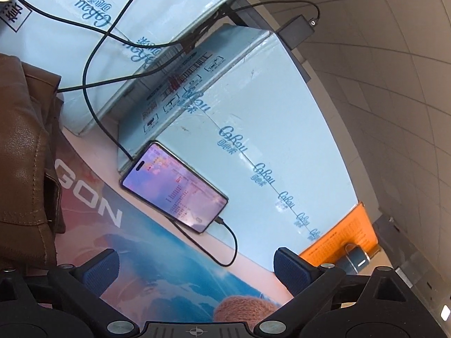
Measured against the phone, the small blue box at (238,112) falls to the right in the image.
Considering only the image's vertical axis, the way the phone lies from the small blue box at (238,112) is down.
